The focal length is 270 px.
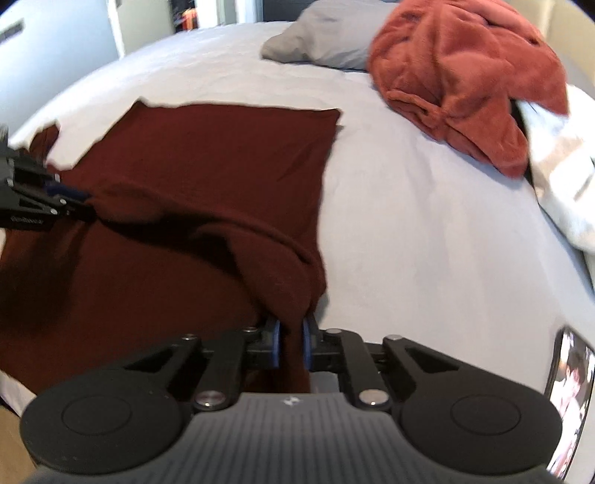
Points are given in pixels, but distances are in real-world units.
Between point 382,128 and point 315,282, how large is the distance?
0.953ft

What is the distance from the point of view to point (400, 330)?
181 millimetres

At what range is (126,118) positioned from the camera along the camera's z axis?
1.188ft

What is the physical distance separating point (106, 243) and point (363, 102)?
1.361ft

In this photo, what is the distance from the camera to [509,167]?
0.899ft

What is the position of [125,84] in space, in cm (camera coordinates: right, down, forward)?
(-45.7, -45.7, 55.8)

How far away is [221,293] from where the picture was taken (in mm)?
157

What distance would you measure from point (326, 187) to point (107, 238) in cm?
20.6

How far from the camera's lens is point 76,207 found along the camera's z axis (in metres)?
0.20

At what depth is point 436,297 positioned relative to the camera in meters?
0.20

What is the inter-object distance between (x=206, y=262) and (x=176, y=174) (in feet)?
0.49

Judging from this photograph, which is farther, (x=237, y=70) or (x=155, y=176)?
(x=237, y=70)

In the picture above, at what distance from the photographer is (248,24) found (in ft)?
3.68

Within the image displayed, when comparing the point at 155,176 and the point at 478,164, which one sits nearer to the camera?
the point at 155,176

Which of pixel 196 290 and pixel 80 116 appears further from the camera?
pixel 80 116

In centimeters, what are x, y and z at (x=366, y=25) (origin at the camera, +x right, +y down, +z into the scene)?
(16.9, -52.3, 47.0)

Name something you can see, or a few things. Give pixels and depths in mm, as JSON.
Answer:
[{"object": "grey pillow", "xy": [323, 40], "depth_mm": 514}]

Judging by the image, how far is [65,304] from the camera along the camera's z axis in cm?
15.6
